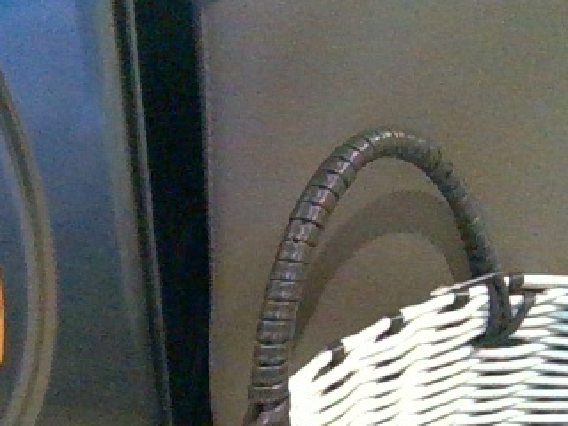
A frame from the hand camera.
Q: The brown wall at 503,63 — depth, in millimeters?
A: 292 mm
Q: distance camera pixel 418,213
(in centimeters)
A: 32.1 cm
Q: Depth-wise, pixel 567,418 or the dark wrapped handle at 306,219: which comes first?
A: the dark wrapped handle at 306,219
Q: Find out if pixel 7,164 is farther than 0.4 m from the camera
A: nope
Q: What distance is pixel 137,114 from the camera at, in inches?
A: 11.6 in
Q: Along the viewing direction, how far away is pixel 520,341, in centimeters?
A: 32.9 cm
